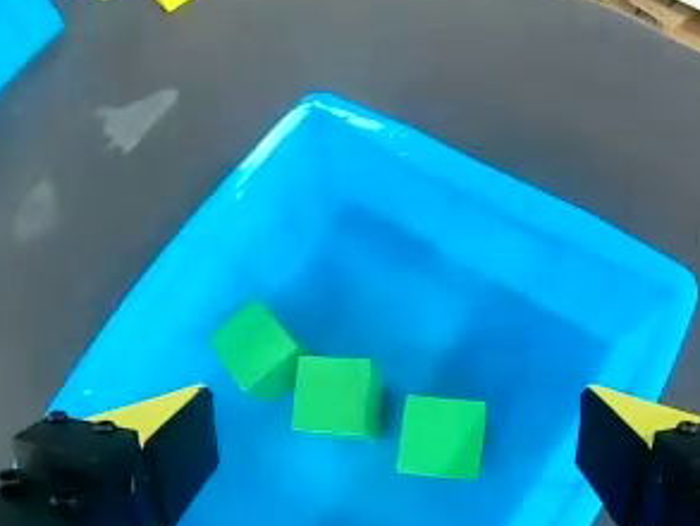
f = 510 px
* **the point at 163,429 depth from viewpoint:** 3.6 inches
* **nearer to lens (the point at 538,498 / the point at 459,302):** the point at 538,498
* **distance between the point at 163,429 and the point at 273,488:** 5.2 inches
